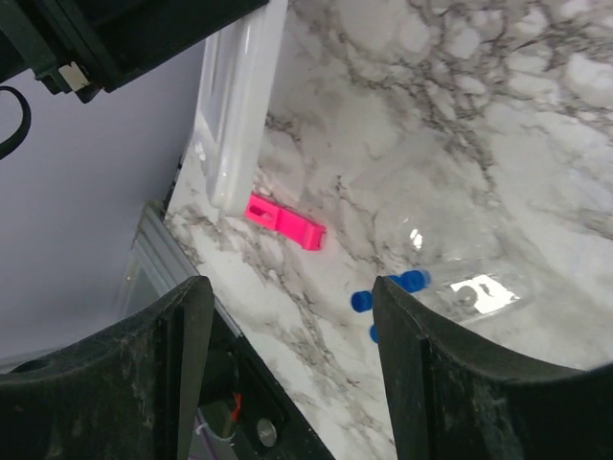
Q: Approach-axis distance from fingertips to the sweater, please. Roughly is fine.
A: Sweater not visible
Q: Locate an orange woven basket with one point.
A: Not in view
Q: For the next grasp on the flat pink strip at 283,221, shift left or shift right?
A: Left
